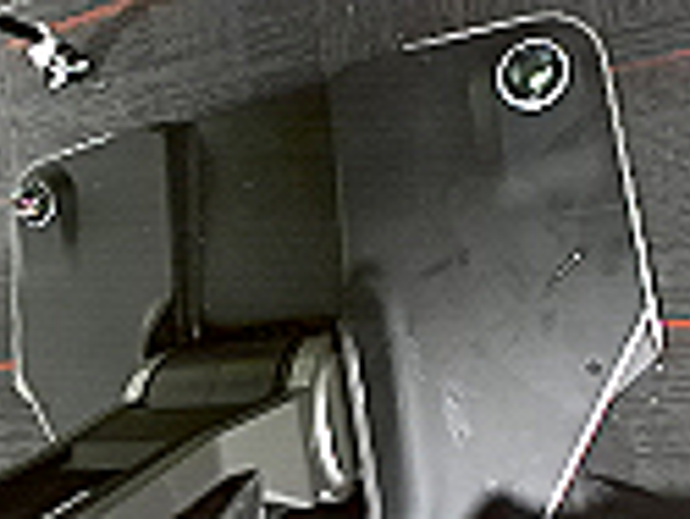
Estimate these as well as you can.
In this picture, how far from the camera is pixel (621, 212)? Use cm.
36.1cm
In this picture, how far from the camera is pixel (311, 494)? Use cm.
33.1cm
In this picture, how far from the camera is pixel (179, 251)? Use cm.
49.8cm
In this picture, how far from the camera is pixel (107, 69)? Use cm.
84.2cm
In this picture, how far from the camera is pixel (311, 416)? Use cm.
33.9cm
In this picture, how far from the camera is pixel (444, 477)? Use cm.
38.6cm
